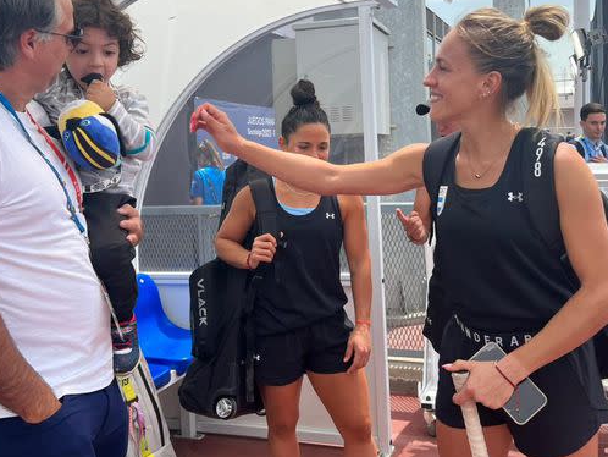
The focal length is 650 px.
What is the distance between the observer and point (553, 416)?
5.94 feet

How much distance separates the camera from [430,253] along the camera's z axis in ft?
14.1

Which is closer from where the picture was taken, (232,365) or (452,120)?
(452,120)

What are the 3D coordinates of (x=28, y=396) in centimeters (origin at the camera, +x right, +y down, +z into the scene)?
(-60, 36, 147)

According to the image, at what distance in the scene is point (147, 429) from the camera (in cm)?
227

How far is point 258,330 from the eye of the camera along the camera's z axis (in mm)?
2796

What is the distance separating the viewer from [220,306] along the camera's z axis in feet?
9.28

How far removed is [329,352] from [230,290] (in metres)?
0.50

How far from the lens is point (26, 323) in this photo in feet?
5.03

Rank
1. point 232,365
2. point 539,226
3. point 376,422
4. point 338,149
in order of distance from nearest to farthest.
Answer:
1. point 539,226
2. point 232,365
3. point 376,422
4. point 338,149

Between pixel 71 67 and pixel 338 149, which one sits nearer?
pixel 71 67

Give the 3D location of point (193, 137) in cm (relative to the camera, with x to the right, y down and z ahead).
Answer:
(-151, -125, 893)

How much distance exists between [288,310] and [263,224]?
0.38 meters

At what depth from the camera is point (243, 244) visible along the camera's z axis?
2.93m

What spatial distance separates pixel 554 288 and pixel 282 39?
4410 mm

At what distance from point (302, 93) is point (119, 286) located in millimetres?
1393

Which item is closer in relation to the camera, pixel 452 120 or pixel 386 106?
pixel 452 120

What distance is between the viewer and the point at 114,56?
2.18 meters

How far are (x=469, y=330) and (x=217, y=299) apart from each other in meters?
1.26

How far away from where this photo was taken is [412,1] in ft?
17.2

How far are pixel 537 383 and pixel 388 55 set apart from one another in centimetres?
401

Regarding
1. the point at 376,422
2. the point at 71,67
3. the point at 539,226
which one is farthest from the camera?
the point at 376,422

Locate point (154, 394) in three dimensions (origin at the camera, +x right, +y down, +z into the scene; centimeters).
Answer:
(-51, 56, 228)
